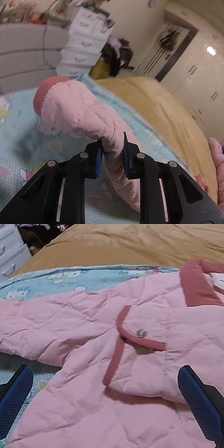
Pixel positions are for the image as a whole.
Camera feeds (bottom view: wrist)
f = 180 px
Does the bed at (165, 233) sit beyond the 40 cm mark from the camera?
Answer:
Yep.
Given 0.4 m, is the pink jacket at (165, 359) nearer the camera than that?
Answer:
Yep.
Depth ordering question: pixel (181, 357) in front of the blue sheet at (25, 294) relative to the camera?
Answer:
Yep.
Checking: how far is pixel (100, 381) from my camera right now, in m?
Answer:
0.246 m.
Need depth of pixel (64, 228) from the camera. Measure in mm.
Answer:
1539 mm.
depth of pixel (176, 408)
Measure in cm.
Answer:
20.1 cm.
